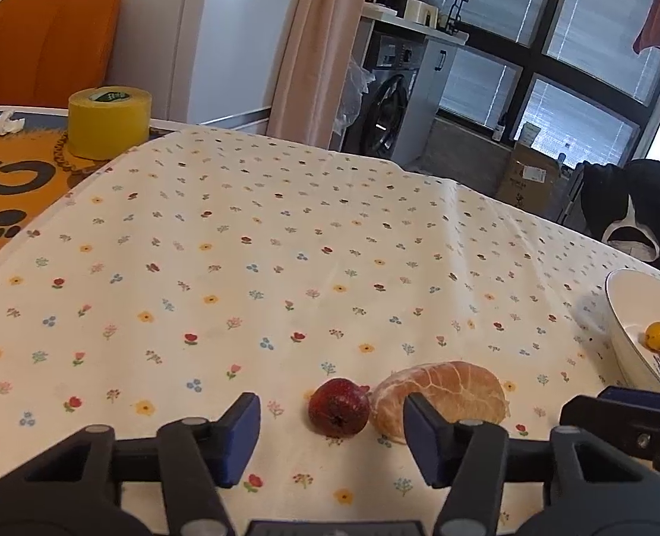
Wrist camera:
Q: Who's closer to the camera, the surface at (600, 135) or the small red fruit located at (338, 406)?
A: small red fruit located at (338, 406)
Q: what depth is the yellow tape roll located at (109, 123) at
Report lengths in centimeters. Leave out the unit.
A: 33.4
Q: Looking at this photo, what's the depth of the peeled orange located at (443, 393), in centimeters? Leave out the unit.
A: 18.9
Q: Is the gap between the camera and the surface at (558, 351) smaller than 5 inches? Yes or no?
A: No.
